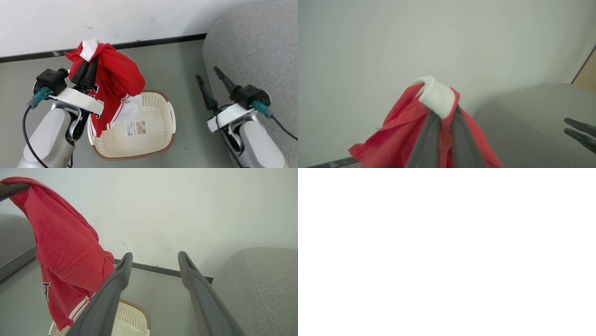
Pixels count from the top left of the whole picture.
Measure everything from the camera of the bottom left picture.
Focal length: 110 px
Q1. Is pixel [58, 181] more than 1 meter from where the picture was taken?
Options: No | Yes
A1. No

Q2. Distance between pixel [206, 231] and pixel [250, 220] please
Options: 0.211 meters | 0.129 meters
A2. 0.129 meters

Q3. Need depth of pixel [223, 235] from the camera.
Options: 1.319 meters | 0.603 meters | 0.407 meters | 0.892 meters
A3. 0.407 meters

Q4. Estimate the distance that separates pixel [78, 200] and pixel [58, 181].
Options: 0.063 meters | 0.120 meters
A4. 0.120 meters

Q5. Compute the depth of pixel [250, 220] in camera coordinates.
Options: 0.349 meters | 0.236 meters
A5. 0.349 meters

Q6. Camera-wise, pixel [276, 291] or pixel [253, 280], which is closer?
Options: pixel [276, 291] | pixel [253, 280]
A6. pixel [276, 291]

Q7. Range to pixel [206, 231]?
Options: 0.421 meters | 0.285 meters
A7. 0.421 meters

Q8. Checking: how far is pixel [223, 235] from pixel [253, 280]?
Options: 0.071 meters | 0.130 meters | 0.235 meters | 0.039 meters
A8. 0.235 meters

